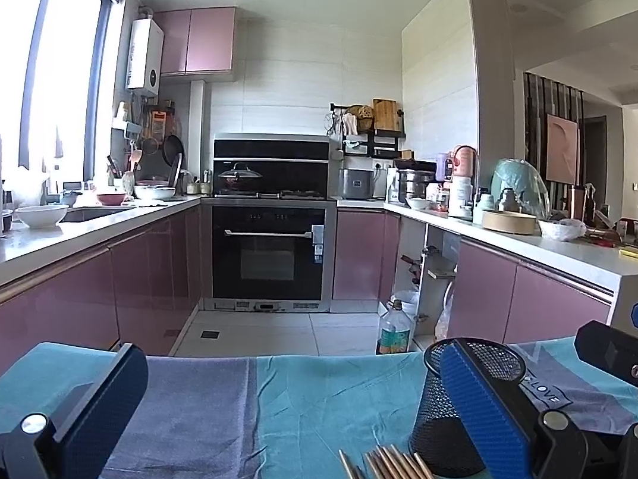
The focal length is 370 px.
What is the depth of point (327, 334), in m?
2.19
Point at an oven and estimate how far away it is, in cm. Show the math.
Pixel: (268, 258)
Edge pixels: (205, 253), (333, 256)
Size in the image = √((333 - 205)² + (256 - 253)²) = 128 px
Actual size ≈ 86.5 cm
Distance from the camera = focal length × actual size / size in the image = 370 × 86.5 / 128 = 250.0 cm
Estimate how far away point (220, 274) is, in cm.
244.4
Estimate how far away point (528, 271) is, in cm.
92.0
